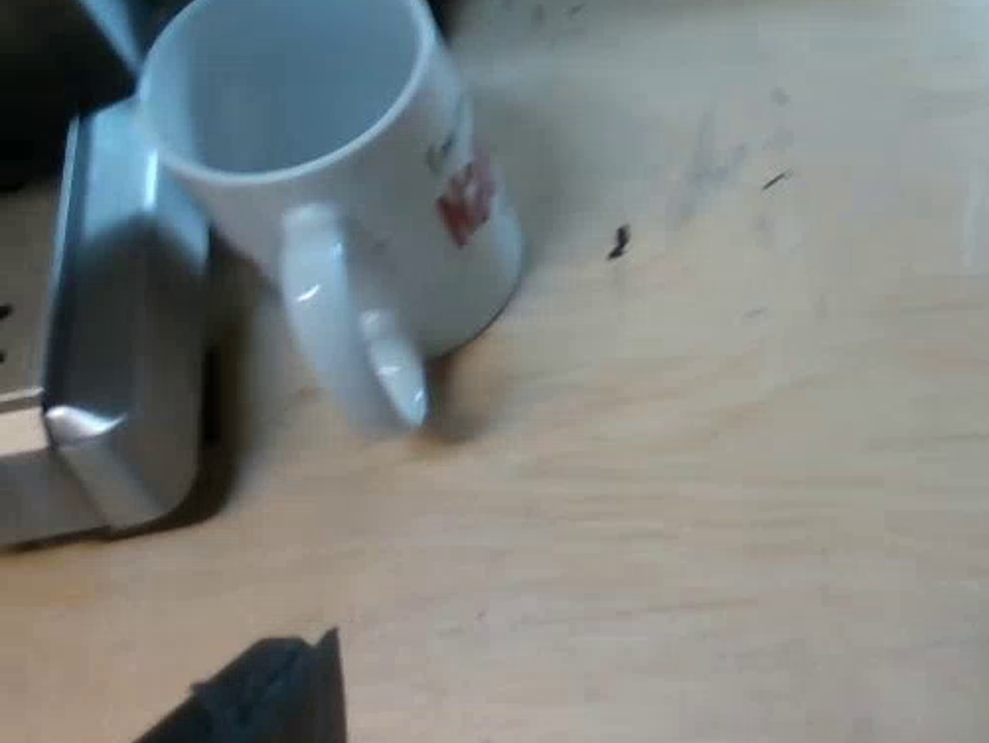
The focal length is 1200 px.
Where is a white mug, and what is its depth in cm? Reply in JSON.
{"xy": [326, 165], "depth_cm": 29.8}
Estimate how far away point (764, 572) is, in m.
0.330
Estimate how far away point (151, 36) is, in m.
0.388
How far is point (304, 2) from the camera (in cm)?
34.4
